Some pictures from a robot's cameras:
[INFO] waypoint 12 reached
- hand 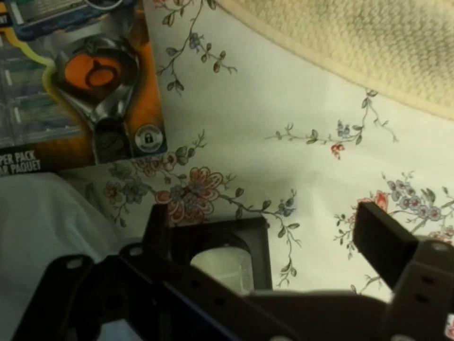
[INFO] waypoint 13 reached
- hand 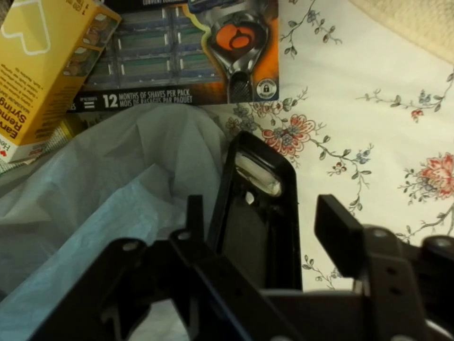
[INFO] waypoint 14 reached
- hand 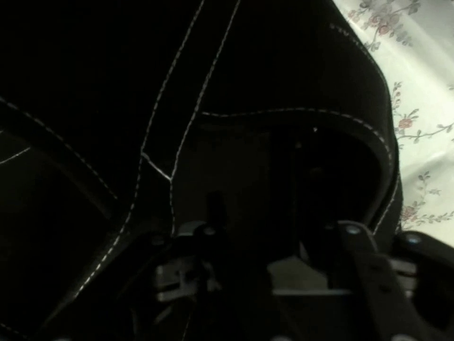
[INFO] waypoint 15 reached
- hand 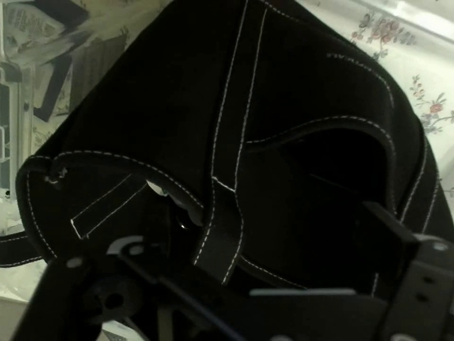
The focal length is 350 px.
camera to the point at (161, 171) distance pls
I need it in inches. 8.7 inches
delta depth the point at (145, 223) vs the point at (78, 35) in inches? 3.6 inches
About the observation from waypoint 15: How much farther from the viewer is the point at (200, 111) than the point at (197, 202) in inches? 2.0 inches
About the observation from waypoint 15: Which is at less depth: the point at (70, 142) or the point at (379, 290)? the point at (70, 142)
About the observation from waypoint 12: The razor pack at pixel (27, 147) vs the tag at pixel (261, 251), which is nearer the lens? the razor pack
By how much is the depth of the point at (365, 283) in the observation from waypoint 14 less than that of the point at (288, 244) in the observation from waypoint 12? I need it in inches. 4.9 inches
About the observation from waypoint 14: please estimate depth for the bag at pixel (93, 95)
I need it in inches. 6.0 inches
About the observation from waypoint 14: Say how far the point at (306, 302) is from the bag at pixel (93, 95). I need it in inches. 4.8 inches
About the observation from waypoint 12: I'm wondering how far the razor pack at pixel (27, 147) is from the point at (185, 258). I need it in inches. 4.0 inches
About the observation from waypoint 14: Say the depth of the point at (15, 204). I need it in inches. 9.9 inches
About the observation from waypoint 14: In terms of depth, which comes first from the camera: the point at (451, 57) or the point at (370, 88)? the point at (370, 88)
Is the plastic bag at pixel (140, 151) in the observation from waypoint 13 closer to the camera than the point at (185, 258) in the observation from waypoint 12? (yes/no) no
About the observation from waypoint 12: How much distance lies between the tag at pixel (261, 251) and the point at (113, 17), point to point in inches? 5.9 inches
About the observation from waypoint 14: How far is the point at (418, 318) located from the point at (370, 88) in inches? 6.2 inches
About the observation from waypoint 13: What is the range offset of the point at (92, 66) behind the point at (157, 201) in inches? 1.4 inches
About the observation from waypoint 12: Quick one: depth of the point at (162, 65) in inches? 7.5 inches
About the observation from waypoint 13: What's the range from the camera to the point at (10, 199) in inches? 9.6 inches
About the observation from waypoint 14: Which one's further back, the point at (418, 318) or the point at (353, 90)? the point at (353, 90)
